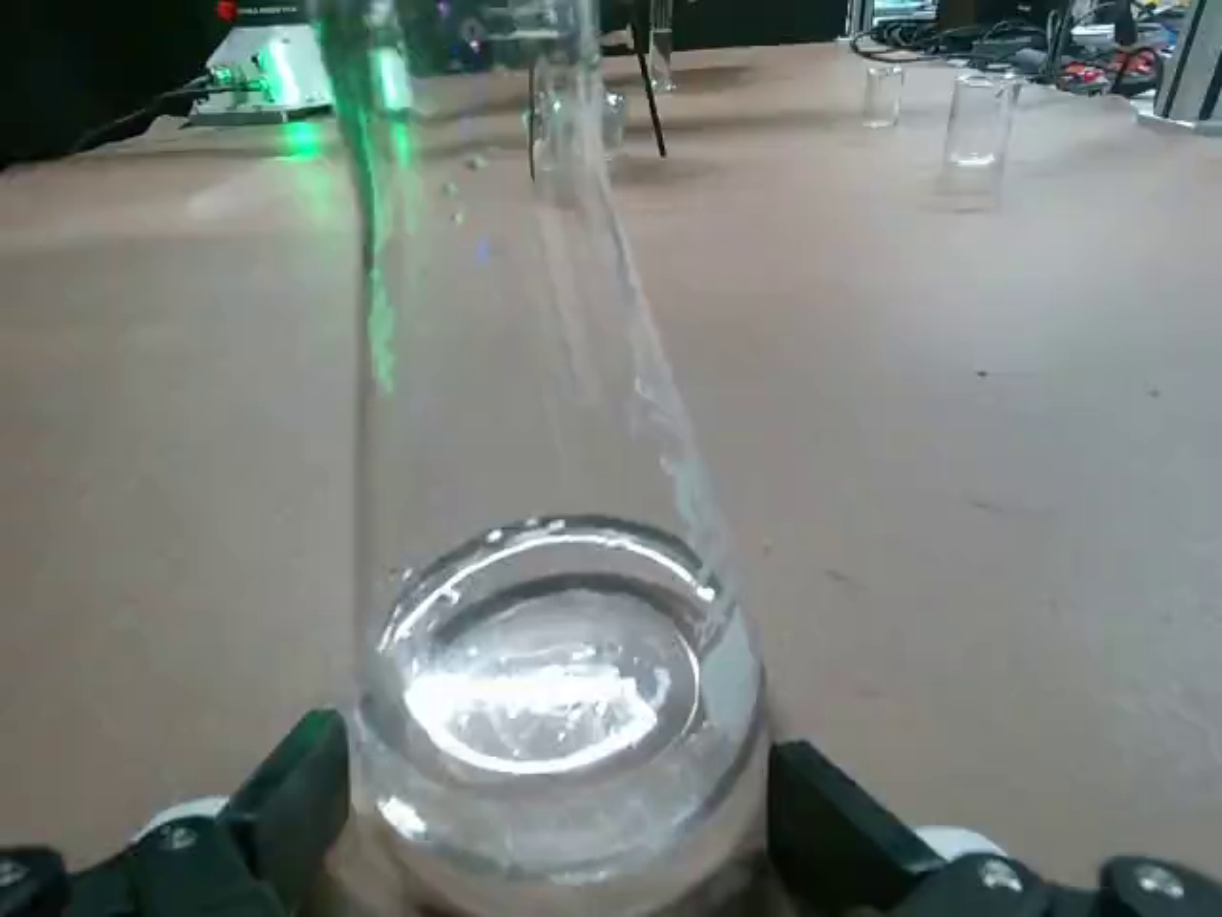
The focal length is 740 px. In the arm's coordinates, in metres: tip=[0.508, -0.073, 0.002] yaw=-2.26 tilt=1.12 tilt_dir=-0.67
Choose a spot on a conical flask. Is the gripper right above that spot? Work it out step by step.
Conical flask: at (545, 648)
Going straight down, the gripper lands at: (573, 720)
Gap right in the picture ≈ -0.006 m
Gap up in the picture ≈ 0.012 m
Picture right, in the arm's axes = (cos(yaw), sin(yaw)) = (cos(-2.26), sin(-2.26)) = (-0.636, -0.772)
Picture up, in the arm's axes = (-sin(yaw), cos(yaw)) = (0.772, -0.636)
Move = gap right × picture right + gap up × picture up = -0.006 × (-0.636, -0.772) + 0.012 × (0.772, -0.636) = (0.013, -0.003) m
Target = tip + move = (0.508, -0.073) + (0.013, -0.003) = (0.521, -0.076) m
Distance to move = √(0.013² + (-0.003)²) = 0.013 m
Lined up (within 0.02 m)? 0.013 < 0.02, so yes
